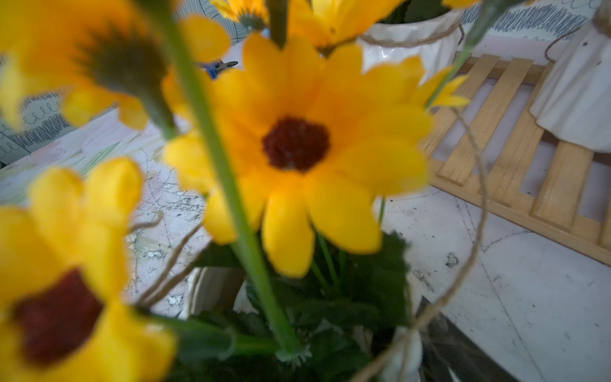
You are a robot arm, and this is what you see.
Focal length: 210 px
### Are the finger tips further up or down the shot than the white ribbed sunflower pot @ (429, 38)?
The finger tips are further down in the shot.

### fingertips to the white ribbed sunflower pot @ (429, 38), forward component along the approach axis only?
Looks like 13.5 centimeters.

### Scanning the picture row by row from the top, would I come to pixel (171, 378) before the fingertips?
No.

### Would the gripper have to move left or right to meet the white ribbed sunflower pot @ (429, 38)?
I'd say right.

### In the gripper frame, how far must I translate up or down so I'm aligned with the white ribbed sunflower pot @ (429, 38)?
I'd say 11.0 centimeters up.

